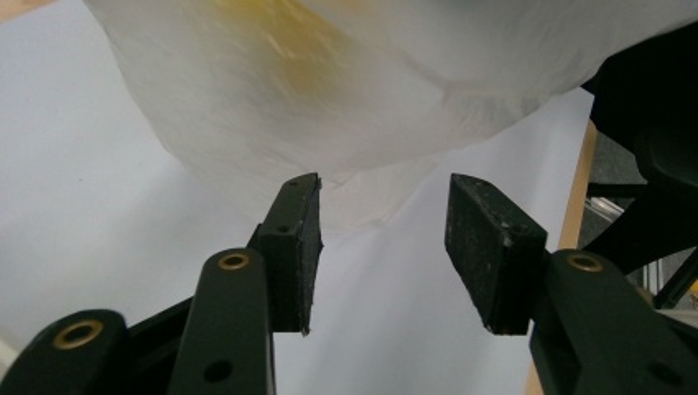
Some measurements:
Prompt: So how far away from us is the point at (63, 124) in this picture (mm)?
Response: 257 mm

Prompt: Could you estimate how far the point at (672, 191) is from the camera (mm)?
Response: 381 mm

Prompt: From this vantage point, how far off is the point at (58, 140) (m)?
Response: 0.251 m

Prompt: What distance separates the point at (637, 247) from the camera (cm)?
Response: 47.7 cm

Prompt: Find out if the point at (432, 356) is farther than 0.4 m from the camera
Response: no

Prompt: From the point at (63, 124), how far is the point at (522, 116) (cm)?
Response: 42.1 cm

